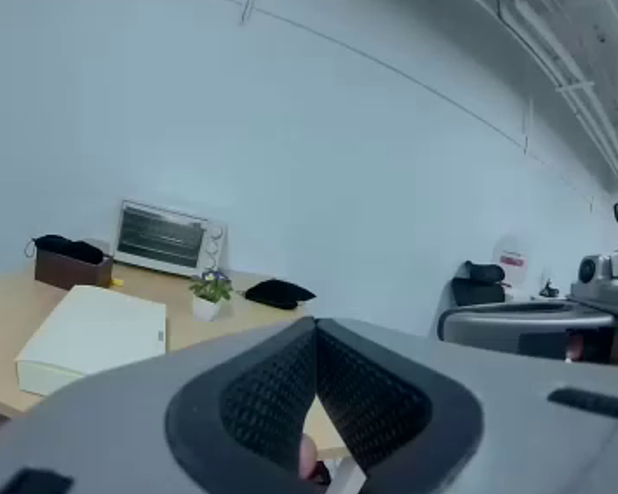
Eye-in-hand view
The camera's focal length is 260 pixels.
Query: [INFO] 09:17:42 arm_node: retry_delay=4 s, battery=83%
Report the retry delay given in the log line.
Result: 4 s
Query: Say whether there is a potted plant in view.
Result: Yes, there is.
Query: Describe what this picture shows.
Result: A wide-angle view past a dark gripper shows a light wooden table against a pale wall, holding a toaster oven, a potted plant, a white box, a brown box and a black pouch-like item, with more equipment off to the right.
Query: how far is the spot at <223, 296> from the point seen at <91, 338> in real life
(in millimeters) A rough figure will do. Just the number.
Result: 380
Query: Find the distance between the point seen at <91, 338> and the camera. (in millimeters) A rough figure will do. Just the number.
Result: 400
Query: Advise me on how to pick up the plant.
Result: Grip it gently by its white pot and keep it upright, without squeezing the leaves or flowers.
